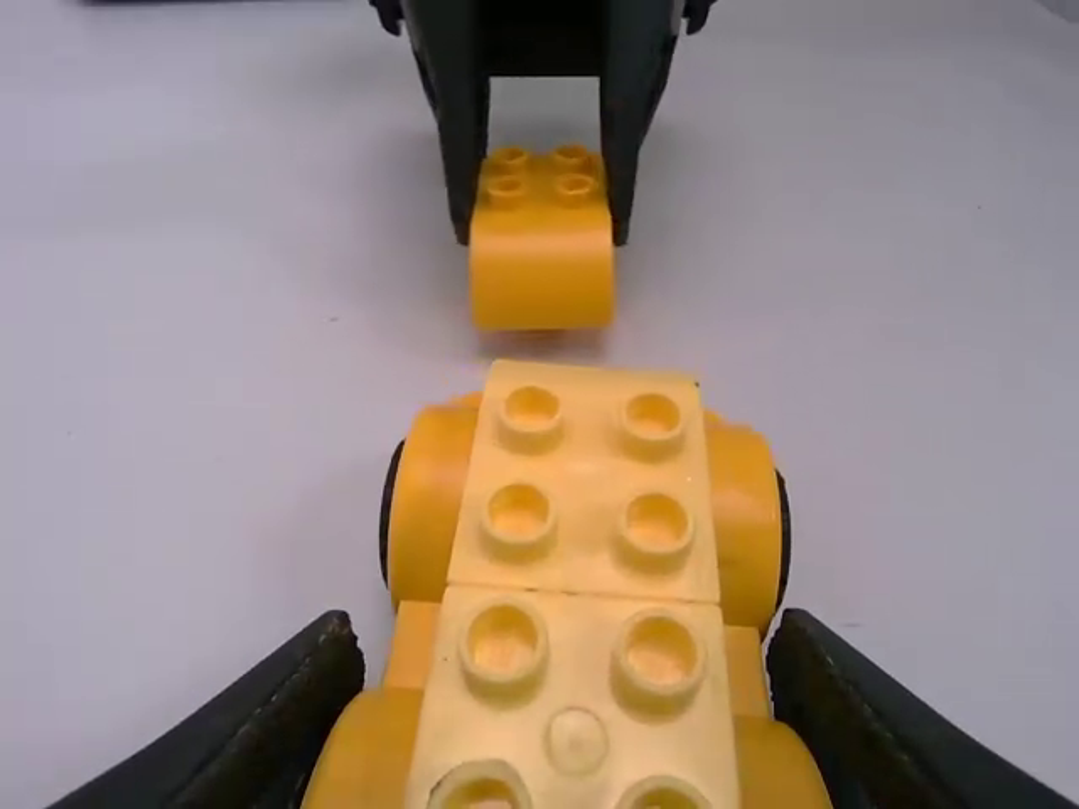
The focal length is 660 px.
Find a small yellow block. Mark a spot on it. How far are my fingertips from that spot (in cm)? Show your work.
Where the fingertips would meet: pixel (557, 649), depth ~ 9.5 cm
Small yellow block: pixel (542, 248), depth ~ 14.5 cm
Ahead = object depth - fingertip depth = 14.5 - 9.5 = 5.0 cm
Right of the fingertips ~ -0.3 cm
Down from the fingertips ~ -7.0 cm
Distance = sqrt(ahead**2 + right**2 + down**2) = sqrt(5.0**2 + (-0.3)**2 + (-7.0)**2) = 8.6 cm
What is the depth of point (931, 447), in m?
0.139
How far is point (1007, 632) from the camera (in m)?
0.111
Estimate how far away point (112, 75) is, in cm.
29.1
